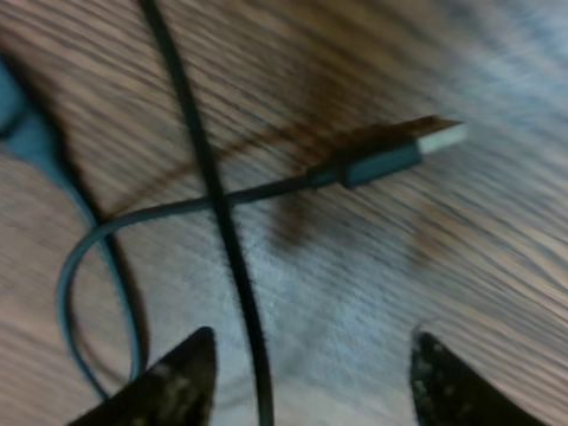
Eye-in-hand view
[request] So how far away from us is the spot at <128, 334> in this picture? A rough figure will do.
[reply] Roughly 6 in.
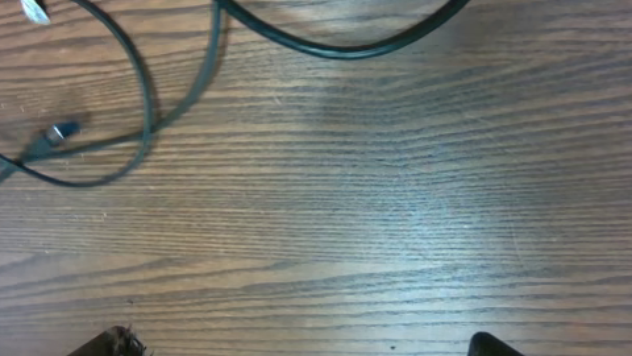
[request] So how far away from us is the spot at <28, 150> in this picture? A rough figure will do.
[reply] Roughly 9 in.
